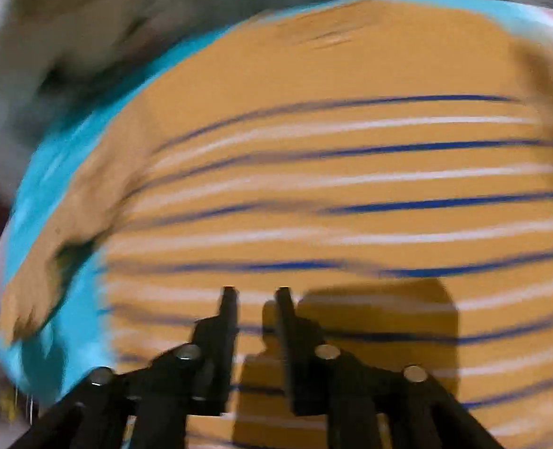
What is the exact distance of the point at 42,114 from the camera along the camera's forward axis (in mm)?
369

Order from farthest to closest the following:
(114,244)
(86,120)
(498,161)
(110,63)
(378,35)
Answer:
(86,120), (110,63), (114,244), (378,35), (498,161)

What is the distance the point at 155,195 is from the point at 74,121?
12.30 inches

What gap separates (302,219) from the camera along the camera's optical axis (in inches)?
7.40

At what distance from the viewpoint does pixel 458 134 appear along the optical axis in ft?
0.525

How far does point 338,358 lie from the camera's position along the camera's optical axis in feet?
0.257

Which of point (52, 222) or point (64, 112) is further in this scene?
point (64, 112)

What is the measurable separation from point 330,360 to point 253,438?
0.439ft

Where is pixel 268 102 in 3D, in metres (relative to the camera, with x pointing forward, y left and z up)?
(0.227, 0.005, 0.102)

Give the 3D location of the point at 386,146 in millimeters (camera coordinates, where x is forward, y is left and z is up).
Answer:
(179, -74, 52)

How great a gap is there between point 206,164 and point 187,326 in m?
0.130

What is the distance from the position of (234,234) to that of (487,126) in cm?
19.8

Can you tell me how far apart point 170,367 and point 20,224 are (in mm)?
517

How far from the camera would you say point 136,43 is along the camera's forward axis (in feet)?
0.954

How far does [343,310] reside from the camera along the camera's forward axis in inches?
6.39

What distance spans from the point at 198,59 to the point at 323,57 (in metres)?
0.145

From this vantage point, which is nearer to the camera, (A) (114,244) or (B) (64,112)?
(A) (114,244)

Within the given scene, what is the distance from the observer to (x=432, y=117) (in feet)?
0.560

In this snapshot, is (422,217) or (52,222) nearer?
(422,217)

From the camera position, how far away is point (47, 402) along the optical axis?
23.4cm

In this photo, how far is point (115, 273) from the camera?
23.7cm

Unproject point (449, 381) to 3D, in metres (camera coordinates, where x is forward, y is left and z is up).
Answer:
(0.126, -0.101, -0.089)

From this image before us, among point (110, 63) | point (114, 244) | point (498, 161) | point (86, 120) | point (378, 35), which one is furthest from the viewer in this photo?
point (86, 120)
